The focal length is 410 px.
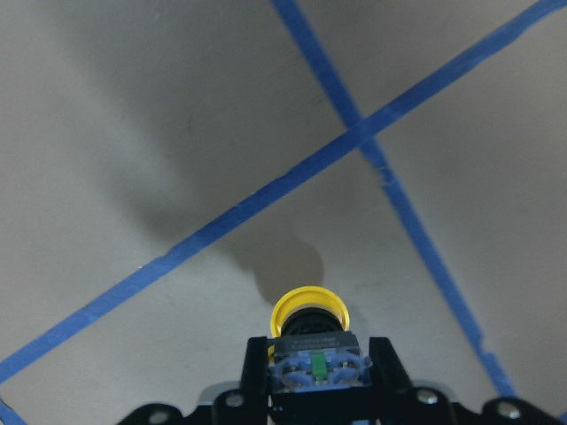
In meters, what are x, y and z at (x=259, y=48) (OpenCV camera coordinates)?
(-0.013, -0.081, 0.201)

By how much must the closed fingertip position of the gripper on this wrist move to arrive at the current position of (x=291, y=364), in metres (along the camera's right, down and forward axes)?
(-0.010, -0.003, -0.012)

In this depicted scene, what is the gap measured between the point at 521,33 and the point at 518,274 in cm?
13.6

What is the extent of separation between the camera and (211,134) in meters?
0.207

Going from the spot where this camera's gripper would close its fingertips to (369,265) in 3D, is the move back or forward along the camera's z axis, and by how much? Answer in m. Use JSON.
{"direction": "forward", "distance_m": 0.072}

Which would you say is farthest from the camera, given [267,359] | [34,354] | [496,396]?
[496,396]

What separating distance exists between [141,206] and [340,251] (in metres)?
0.109

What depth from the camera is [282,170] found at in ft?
0.705

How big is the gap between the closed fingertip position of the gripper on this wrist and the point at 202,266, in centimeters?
8.8

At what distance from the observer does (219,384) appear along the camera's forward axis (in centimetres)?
23.6

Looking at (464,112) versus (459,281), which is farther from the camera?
(459,281)

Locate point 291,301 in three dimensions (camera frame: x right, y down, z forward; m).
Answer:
(0.003, 0.042, 0.197)

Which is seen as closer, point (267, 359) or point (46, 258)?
point (267, 359)

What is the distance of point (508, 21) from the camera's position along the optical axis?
0.698 feet

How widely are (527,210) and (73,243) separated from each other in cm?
25.0

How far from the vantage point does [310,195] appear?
0.219 meters

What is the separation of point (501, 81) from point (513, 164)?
4.6cm

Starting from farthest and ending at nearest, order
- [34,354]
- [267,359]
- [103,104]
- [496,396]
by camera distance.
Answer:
1. [496,396]
2. [34,354]
3. [103,104]
4. [267,359]

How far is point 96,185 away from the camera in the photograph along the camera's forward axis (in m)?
0.205

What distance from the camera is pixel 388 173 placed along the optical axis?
22.2 centimetres

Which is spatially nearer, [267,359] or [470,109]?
[267,359]

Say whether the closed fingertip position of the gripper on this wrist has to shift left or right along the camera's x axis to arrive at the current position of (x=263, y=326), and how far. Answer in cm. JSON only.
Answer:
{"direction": "left", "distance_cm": 2.5}

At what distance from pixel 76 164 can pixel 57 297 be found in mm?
71

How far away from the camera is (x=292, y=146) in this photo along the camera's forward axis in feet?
0.698

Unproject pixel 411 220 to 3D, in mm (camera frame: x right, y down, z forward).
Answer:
(70, 3, 229)

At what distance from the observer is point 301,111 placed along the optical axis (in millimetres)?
210
